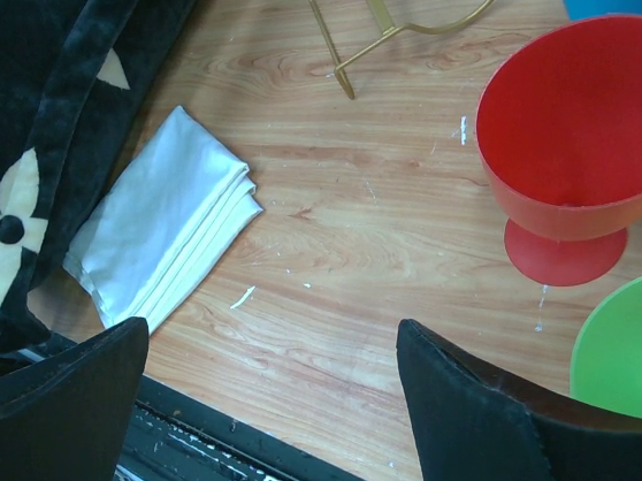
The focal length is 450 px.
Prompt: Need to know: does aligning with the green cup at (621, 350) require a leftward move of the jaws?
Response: No.

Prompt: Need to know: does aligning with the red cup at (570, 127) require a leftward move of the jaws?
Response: No.

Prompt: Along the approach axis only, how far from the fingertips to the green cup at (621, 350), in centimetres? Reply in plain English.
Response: The approach depth from the fingertips to the green cup at (621, 350) is about 1.9cm.

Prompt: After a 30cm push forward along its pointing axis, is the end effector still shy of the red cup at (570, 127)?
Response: No.

